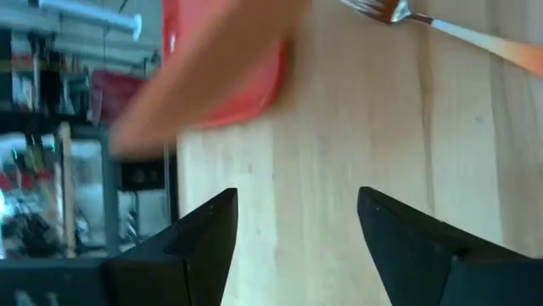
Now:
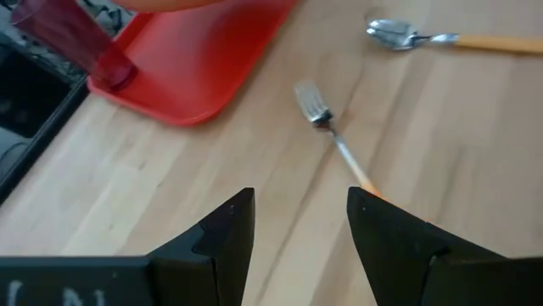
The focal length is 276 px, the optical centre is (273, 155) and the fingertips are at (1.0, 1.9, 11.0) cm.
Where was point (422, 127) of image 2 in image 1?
out of view
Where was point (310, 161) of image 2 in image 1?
[405, 67]
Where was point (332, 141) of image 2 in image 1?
[419, 25]
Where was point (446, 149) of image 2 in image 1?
out of view
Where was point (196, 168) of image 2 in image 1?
[294, 144]
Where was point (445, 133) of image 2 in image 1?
out of view
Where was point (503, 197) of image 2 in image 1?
out of view
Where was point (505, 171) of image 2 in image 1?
out of view
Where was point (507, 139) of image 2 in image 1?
out of view
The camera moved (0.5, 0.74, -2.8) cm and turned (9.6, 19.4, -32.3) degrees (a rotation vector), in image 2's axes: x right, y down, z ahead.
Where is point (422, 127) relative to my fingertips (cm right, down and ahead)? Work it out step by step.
Same point in image 1: out of view, so can't triangulate
Depth ≈ 27.4 cm
Right of the camera = (x − centre x) × depth ÷ focal length = (422 − 273) × 27.4 ÷ 276 = 14.8 cm
Down from the camera = (y − centre y) × depth ÷ focal length = (127 − 155) × 27.4 ÷ 276 = -2.8 cm
Offset = (right, down, depth) − fingertips = (14.8, -2.8, 27.4) − (1.0, 1.9, 11.0) = (13.8, -4.7, 16.4) cm
Between the fingers? no
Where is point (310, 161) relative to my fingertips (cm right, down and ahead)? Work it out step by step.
Same point in image 1: (405, 67)
Lens distortion: small
Without the rotation = (405, 67) rotated by (-9.6, -19.4, 32.3) degrees = (316, 170)
Parallax in y = 170 − 161 = 9 px, too small to triangulate
Depth ≈ 30.1 cm
Right of the camera = (x − centre x) × depth ÷ focal length = (310 − 273) × 30.1 ÷ 276 = 4.0 cm
Down from the camera = (y − centre y) × depth ÷ focal length = (161 − 155) × 30.1 ÷ 276 = 0.7 cm
Offset = (right, down, depth) − fingertips = (4.0, 0.7, 30.1) − (1.0, 1.9, 11.0) = (3.0, -1.2, 19.1) cm
Between the fingers? no
